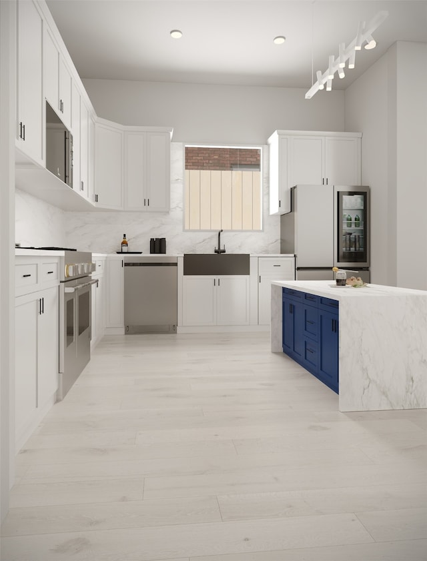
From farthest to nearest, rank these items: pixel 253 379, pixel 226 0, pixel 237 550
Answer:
1. pixel 226 0
2. pixel 253 379
3. pixel 237 550

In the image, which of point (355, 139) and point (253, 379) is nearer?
point (253, 379)

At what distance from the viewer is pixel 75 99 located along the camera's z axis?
3.87m

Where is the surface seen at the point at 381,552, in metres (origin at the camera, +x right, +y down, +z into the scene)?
(0.51, 0.83, 1.25)

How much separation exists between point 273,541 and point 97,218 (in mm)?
4760

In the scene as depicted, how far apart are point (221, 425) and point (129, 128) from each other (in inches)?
163

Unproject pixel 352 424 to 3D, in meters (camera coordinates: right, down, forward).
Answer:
(0.75, 0.78, 2.23)

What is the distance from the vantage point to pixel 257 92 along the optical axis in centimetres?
566

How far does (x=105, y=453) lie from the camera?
1893mm

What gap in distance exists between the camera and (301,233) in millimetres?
5062

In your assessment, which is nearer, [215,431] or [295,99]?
[215,431]

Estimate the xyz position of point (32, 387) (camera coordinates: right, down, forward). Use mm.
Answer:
(-919, 542, 2082)

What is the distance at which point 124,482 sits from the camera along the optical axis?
164cm

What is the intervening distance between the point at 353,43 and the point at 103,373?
9.92 feet

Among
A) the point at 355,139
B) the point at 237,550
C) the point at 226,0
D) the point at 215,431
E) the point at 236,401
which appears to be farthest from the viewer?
the point at 355,139

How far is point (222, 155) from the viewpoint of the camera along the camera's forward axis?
573 centimetres

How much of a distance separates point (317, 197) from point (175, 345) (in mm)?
2501

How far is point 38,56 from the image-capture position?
2.74m

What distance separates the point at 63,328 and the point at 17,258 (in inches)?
35.9

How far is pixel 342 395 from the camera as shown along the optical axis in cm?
243

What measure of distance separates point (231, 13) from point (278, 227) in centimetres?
270

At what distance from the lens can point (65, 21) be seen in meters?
4.04

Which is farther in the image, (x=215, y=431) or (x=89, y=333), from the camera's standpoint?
(x=89, y=333)
